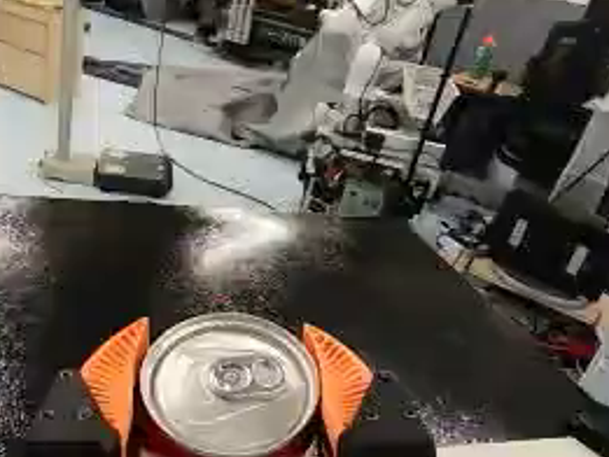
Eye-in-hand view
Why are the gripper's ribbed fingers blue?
The gripper's ribbed fingers are orange, not blue.
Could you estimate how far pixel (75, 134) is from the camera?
2.97 m.
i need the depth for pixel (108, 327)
0.38 m.
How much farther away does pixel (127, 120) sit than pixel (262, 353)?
3.22 m.
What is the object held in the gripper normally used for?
Holding a beverage
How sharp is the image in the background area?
Somewhat blurry
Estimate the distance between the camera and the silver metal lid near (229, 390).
0.16 m.
